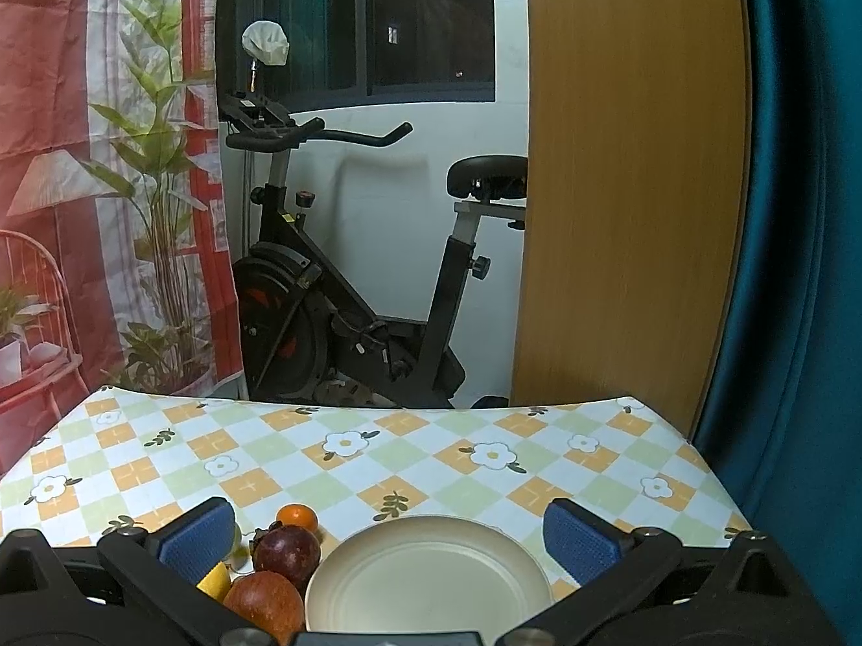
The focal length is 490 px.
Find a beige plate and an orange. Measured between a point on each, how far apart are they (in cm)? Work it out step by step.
Beige plate: at (427, 577), depth ~ 40.2 cm
Orange: at (297, 514), depth ~ 44.1 cm
Difference across the image ~ 12.9 cm
Depth difference = 44.1 - 40.2 = 3.9 cm
Distance = sqrt(difference across the image**2 + depth difference**2) = sqrt(12.9**2 + 3.9**2) = 13.5 cm
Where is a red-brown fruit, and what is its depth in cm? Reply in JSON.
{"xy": [264, 604], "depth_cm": 31.4}
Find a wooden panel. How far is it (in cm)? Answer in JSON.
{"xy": [623, 216], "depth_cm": 58.0}
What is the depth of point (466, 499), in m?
0.502
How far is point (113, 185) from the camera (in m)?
0.929
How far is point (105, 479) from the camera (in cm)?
52.3
